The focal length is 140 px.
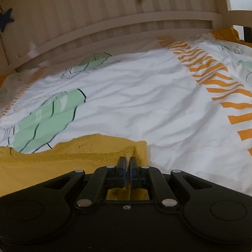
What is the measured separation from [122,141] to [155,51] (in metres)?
0.534

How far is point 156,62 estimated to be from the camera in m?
0.437

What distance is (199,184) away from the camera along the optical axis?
71 mm

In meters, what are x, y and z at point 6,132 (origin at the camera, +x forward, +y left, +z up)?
(0.335, 0.373, -0.019)

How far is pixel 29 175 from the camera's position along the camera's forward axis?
0.541ft

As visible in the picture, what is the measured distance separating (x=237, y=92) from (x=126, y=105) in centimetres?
21.4

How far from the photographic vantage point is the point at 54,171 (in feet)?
0.486

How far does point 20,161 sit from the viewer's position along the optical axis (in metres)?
0.187

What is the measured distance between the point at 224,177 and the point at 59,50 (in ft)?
3.995

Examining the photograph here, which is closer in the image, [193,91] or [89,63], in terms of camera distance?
[193,91]

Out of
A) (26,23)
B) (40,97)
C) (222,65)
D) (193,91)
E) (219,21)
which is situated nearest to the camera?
(193,91)

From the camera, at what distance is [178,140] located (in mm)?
167

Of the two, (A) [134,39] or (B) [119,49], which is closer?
(B) [119,49]

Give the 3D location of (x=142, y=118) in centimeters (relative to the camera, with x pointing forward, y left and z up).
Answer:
(21.9, -2.5, 1.2)

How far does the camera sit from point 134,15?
2.526 ft

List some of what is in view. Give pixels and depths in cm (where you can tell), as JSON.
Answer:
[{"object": "sheet", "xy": [145, 100], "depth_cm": 25.7}, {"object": "dark blue star", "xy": [4, 18]}]

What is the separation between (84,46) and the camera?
91.5cm

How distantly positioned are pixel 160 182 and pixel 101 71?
45.5 centimetres
